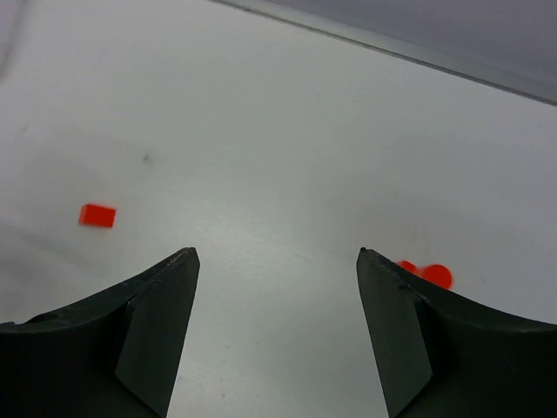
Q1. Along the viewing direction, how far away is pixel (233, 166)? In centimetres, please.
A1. 44.3

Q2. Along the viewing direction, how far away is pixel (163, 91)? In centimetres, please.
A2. 47.8

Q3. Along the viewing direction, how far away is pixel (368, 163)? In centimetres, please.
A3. 42.9

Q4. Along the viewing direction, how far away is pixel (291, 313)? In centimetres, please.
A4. 39.6

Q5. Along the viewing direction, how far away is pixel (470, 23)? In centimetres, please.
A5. 42.2

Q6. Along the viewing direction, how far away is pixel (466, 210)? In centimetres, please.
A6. 40.5

